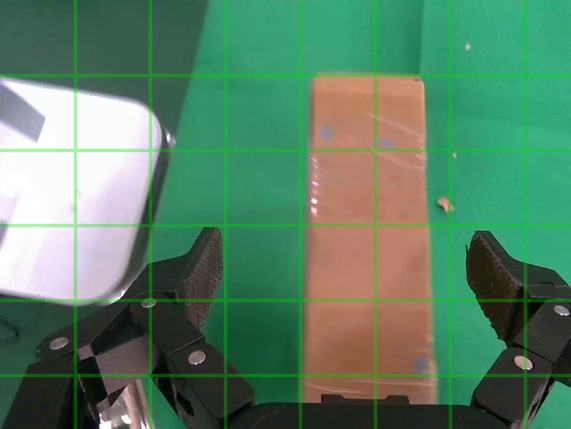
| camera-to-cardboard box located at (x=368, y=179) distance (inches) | 8.2 |
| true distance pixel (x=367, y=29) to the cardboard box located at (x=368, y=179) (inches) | 14.3 |
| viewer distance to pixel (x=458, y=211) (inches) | 16.3 |
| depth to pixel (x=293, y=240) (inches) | 16.7 |
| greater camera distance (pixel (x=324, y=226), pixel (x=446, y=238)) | pixel (x=446, y=238) |
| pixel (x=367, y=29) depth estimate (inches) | 19.4 |
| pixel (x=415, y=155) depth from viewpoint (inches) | 8.2 |
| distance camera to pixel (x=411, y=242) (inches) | 7.8 |
